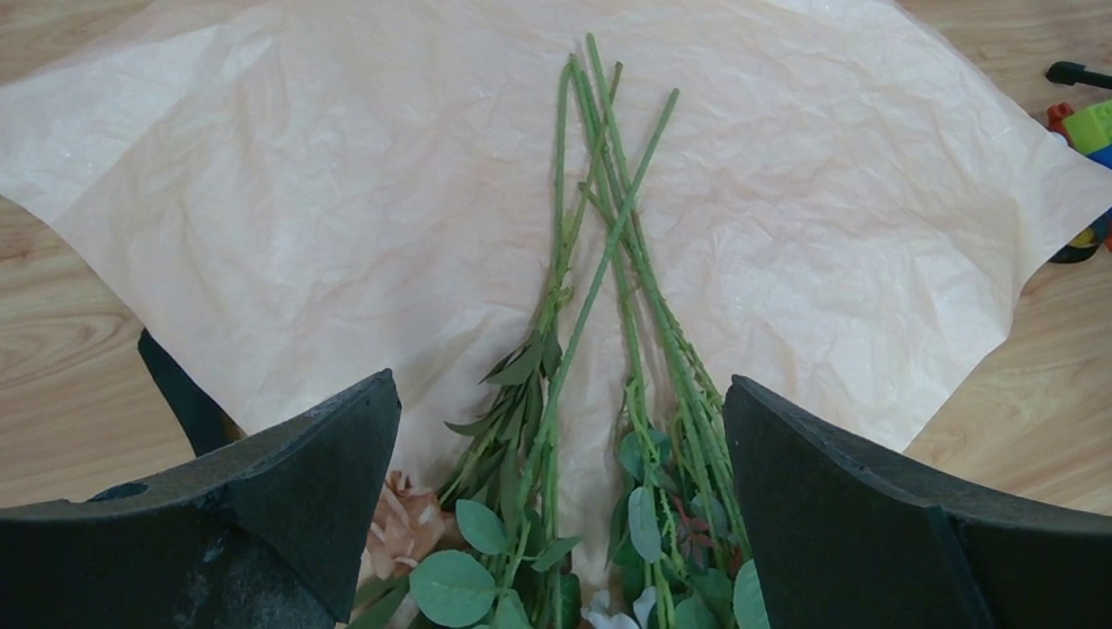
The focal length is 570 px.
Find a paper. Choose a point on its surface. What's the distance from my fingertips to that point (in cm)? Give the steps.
Where the fingertips would meet: pixel (561, 386), depth ≈ 14.9 cm
Paper: pixel (279, 153), depth ≈ 33.2 cm
Ahead = object depth - fingertip depth = 33.2 - 14.9 = 18.3 cm
Right of the fingertips ≈ -16.7 cm
Down from the fingertips ≈ -11.5 cm
Total distance = √(ahead² + right² + down²) = √(18.3² + (-16.7)² + (-11.5)²) = 27.3 cm
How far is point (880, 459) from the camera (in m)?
0.092
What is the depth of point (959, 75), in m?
0.418
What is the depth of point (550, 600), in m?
0.287
